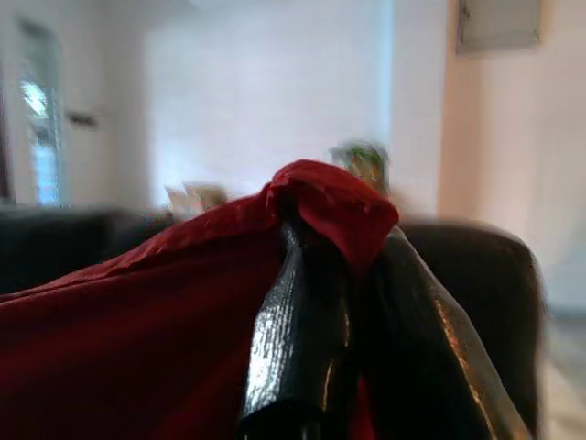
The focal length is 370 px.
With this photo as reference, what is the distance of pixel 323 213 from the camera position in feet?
0.228

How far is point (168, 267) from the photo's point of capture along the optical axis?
108mm

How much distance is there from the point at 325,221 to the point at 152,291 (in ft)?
0.209

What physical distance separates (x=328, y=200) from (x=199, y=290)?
53 mm

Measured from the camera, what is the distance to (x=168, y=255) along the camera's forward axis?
11.0 centimetres

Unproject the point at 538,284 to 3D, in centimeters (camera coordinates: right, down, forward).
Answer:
(30.0, 8.5, 44.5)

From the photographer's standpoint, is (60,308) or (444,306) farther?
(60,308)

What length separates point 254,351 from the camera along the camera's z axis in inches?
2.34

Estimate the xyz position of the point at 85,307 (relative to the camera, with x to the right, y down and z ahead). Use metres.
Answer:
(-0.061, 0.028, 0.109)

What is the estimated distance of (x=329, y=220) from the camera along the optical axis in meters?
0.068

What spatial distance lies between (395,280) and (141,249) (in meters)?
0.087

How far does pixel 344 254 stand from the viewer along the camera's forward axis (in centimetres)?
6.4

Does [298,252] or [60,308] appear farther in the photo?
[60,308]

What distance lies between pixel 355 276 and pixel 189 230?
6.3 centimetres

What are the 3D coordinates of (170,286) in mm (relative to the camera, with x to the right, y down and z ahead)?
(-35, 21, 106)

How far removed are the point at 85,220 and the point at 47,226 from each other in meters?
0.079

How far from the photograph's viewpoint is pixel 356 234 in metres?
0.066

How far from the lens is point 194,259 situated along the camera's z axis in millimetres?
107

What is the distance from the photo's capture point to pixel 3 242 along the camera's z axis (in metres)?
0.742
